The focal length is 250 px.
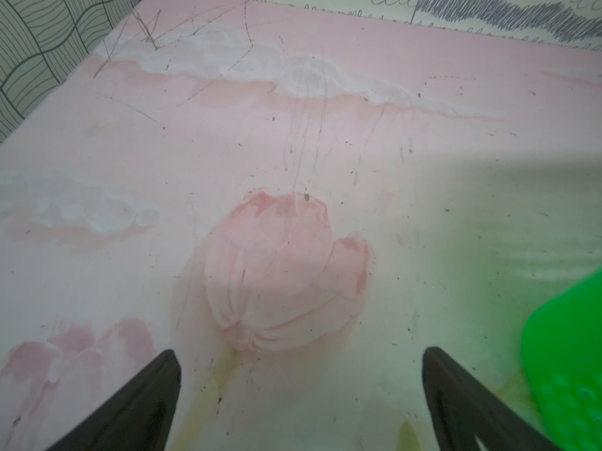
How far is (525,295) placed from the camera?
0.163m

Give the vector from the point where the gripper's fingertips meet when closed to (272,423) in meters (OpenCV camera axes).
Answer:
(-0.015, 0.046, 0.034)

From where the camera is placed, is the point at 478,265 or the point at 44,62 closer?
the point at 478,265

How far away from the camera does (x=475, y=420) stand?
7.0 cm

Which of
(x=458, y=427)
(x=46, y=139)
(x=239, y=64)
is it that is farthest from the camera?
(x=239, y=64)

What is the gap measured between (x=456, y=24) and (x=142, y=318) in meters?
0.482

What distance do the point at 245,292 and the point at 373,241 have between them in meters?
0.093

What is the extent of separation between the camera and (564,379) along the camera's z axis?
0.376 ft

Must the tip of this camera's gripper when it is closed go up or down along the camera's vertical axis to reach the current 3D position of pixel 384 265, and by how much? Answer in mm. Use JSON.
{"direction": "up", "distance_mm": 23}

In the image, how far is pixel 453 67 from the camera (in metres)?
0.282

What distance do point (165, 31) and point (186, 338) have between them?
1.062 ft

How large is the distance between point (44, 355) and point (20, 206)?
109 millimetres

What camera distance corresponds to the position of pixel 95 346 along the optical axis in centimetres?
14.4

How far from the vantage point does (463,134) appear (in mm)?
233

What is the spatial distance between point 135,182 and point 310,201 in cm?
13.6

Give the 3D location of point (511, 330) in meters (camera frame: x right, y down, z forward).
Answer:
(0.127, 0.059, 0.153)

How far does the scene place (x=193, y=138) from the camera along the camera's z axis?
218 millimetres

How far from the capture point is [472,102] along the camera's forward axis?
0.837 ft

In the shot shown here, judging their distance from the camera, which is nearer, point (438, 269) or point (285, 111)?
point (438, 269)

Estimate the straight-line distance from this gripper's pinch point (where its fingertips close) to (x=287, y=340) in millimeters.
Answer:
55

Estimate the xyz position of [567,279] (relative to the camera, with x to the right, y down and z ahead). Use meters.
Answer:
(0.177, 0.034, 0.168)

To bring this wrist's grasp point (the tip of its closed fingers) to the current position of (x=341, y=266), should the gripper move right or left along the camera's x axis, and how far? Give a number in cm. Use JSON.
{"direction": "right", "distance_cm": 2.7}

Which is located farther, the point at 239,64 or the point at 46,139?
the point at 239,64

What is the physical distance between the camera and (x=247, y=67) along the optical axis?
0.267 metres

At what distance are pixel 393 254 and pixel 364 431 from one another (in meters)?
0.096

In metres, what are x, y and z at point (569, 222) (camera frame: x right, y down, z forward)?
(0.203, -0.002, 0.190)

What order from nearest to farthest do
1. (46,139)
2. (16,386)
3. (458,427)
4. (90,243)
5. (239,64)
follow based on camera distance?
(458,427) → (16,386) → (90,243) → (46,139) → (239,64)
